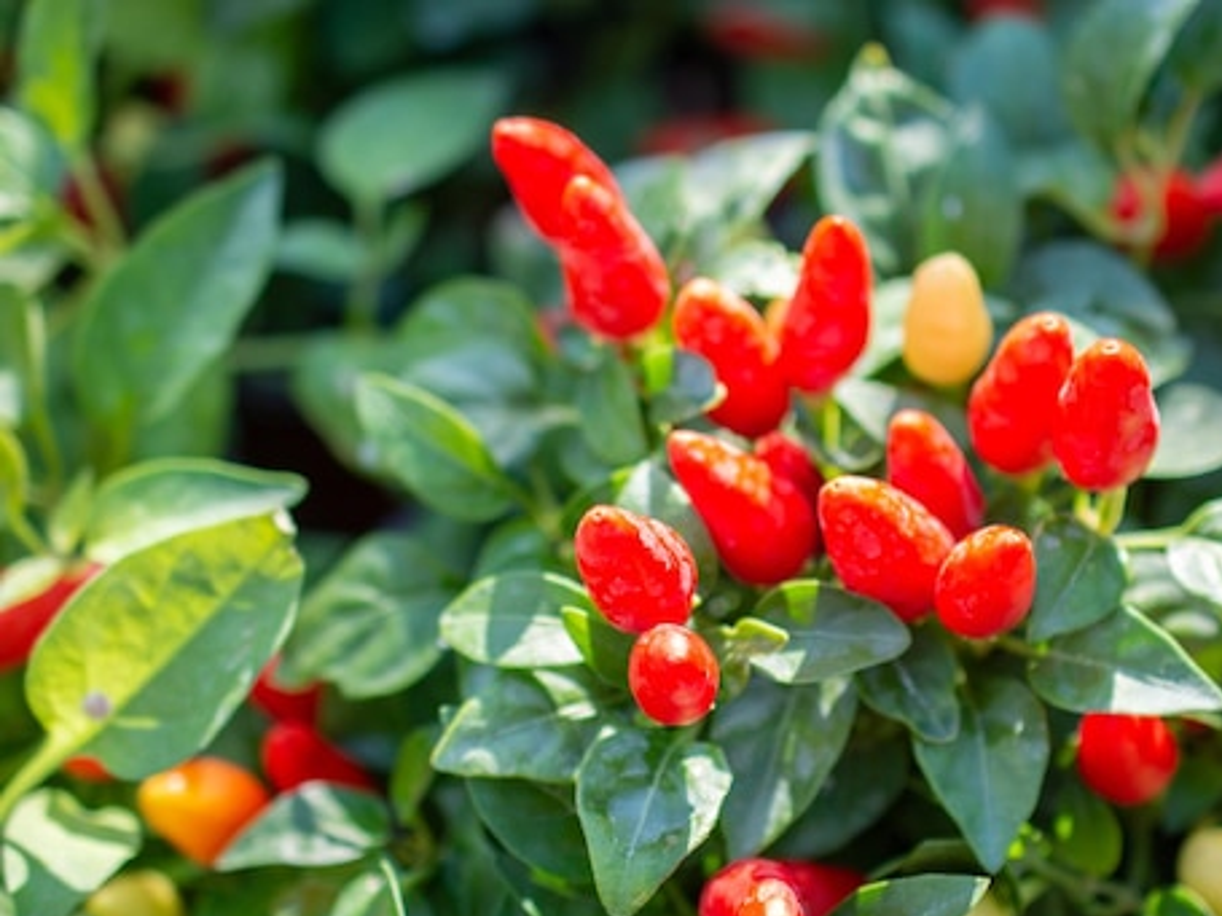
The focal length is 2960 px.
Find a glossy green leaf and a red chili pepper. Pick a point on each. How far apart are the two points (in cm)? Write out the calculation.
Glossy green leaf: pixel (175, 302), depth ≈ 48.6 cm
Red chili pepper: pixel (825, 307), depth ≈ 41.5 cm
Difference across the image ≈ 10.7 cm
Depth difference = 48.6 - 41.5 = 7.1 cm
Distance = √(difference across the image² + depth difference²) = √(10.7² + 7.1²) = 12.8 cm
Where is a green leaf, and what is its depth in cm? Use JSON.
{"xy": [165, 646], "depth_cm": 43.1}
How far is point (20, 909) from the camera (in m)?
0.419
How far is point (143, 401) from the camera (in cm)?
48.4
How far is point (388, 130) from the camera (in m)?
0.570
